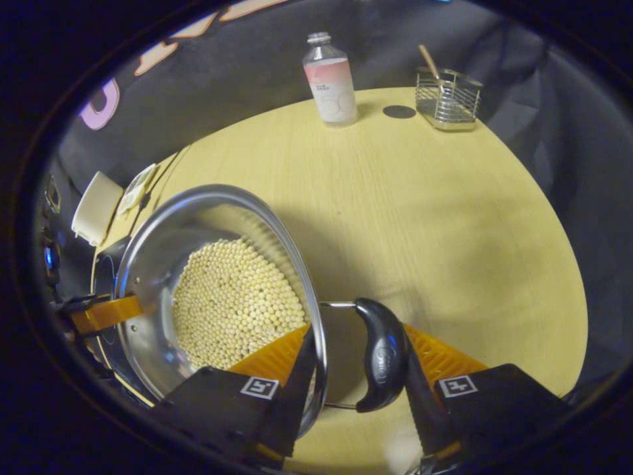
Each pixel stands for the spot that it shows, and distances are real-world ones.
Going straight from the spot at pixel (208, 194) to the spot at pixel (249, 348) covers 170 mm.
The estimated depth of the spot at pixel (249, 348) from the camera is 175 mm.
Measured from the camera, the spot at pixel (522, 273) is 130 mm away.
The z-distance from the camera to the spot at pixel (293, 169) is 269 mm.
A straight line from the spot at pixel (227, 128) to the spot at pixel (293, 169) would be 305 mm long.
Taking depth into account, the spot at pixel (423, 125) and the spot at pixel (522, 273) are 275 mm apart.
